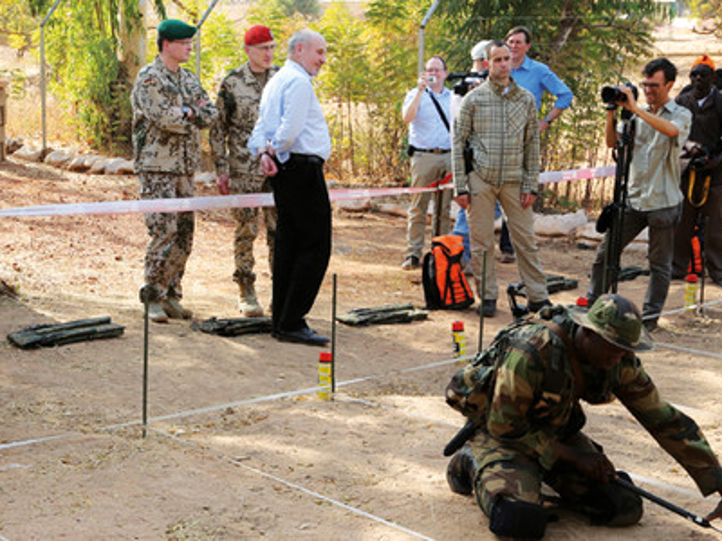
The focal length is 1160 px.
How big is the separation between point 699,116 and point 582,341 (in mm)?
6246

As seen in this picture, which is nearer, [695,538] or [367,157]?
[695,538]

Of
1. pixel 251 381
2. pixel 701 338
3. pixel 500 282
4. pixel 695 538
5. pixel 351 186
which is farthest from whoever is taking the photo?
pixel 351 186

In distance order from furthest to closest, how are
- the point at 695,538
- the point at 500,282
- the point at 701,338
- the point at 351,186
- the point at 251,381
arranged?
1. the point at 351,186
2. the point at 500,282
3. the point at 701,338
4. the point at 251,381
5. the point at 695,538

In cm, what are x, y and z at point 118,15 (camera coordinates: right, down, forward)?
(-386, -406, 1832)

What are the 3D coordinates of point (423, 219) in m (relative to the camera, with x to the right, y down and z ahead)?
(0.58, -0.48, 10.85)

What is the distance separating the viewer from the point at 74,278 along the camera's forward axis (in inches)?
392

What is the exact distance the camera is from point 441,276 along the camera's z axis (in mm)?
9238

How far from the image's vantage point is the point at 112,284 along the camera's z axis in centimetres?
985

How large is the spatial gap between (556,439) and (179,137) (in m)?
4.11

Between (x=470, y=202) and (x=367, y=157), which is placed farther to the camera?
(x=367, y=157)

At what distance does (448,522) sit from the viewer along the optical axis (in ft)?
15.9

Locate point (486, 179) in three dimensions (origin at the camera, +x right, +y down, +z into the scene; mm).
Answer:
(933, -678, 8678)

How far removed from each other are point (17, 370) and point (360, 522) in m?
3.02

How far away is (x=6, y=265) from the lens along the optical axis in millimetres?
10125

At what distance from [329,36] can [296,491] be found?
42.5ft

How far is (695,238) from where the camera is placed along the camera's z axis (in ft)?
33.4

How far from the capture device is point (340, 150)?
54.5 feet

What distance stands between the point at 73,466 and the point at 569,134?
423 inches

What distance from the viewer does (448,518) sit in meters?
4.88

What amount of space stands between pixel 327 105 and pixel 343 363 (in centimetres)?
1157

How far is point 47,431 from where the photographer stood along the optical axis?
585cm

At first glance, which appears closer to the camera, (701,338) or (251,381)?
(251,381)
